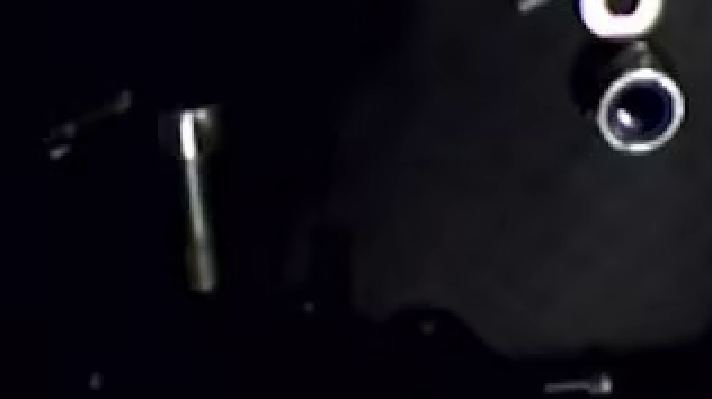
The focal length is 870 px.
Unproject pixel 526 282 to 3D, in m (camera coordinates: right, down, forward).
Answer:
(0.040, 0.020, 0.199)

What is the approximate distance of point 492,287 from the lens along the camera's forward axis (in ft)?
0.656

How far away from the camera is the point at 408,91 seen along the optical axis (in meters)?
0.173

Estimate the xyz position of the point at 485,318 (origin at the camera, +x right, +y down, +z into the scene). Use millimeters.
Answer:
(31, 29, 206)

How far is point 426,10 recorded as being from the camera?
0.163m

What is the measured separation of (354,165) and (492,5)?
4.5 centimetres

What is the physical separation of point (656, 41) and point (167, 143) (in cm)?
10.0

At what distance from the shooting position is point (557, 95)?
17.2cm

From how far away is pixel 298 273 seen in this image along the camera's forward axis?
19.6cm

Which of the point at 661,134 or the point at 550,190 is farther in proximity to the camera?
the point at 550,190

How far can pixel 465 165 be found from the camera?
7.15 inches

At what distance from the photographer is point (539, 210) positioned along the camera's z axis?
187mm

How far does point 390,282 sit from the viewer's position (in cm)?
20.0

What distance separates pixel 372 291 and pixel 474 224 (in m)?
0.030

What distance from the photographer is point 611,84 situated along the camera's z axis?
158mm

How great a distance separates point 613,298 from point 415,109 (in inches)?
2.77

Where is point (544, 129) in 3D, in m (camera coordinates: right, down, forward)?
(0.039, -0.014, 0.176)

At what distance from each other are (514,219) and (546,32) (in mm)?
45

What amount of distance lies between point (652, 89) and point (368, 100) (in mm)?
57
